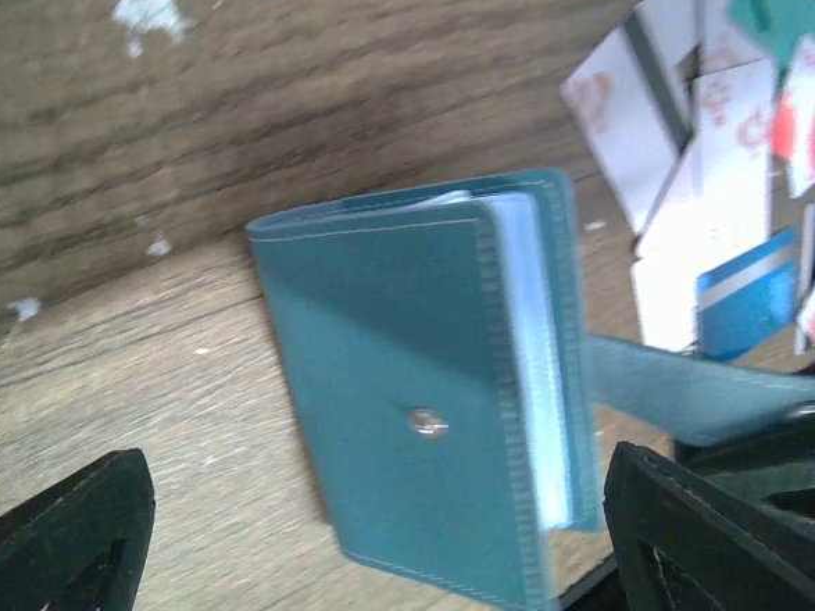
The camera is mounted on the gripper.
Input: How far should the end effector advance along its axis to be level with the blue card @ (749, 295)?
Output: 17.0 centimeters
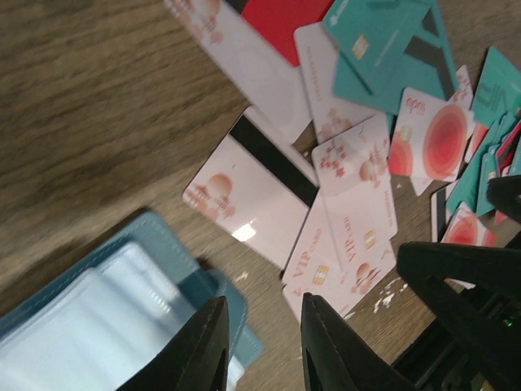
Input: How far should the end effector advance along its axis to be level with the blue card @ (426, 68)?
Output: 14.9 centimeters
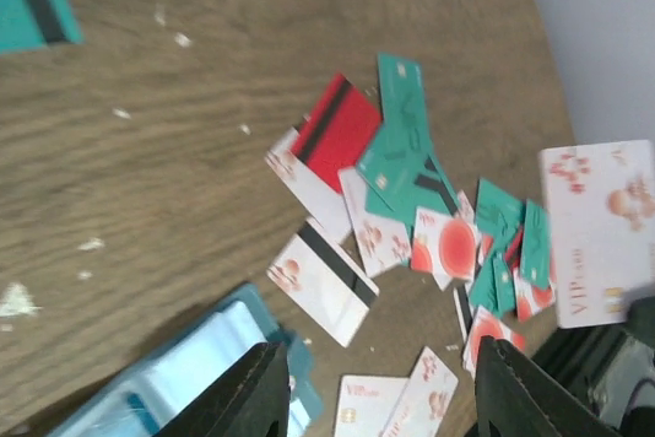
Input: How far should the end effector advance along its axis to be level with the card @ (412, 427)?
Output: 19.8 centimeters
